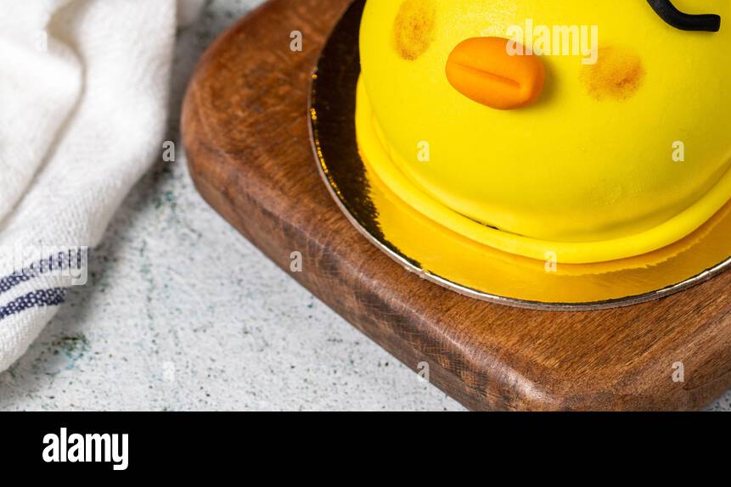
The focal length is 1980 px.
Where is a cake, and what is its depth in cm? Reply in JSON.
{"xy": [567, 35], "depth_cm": 38.5}
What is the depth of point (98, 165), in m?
0.453
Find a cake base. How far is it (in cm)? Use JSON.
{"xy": [543, 274], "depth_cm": 41.0}
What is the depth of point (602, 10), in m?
0.385
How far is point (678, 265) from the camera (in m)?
0.411
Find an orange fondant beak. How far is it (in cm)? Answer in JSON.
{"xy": [495, 72], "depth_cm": 37.7}
